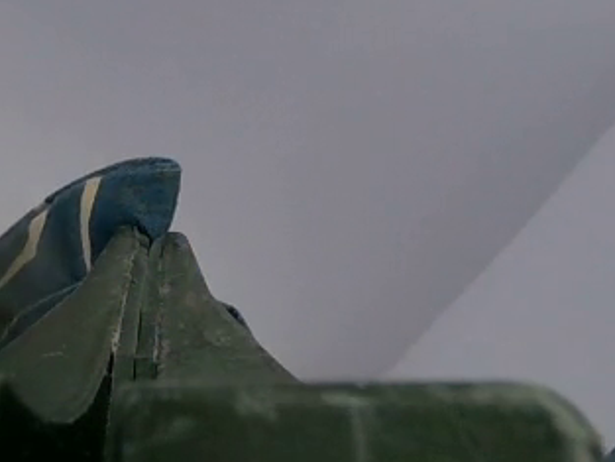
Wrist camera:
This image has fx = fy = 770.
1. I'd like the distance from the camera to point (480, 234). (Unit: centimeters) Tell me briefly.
Point (480, 234) has a depth from the camera of 95.5 centimeters.
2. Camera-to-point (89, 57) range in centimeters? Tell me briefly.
In camera coordinates, point (89, 57) has a depth of 62.0 centimeters.
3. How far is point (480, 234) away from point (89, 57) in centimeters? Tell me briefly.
From point (480, 234) to point (89, 57) it is 53.0 centimeters.
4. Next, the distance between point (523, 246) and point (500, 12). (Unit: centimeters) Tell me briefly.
Point (523, 246) and point (500, 12) sit about 31.4 centimeters from each other.
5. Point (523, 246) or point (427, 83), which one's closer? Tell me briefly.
Comparing point (427, 83) with point (523, 246), the nearer to the camera is point (427, 83).
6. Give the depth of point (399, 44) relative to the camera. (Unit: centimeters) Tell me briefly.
Relative to the camera, point (399, 44) sits at a depth of 73.9 centimeters.
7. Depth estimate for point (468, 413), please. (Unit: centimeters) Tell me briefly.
From the viewpoint of this photo, point (468, 413) is 3.5 centimeters away.
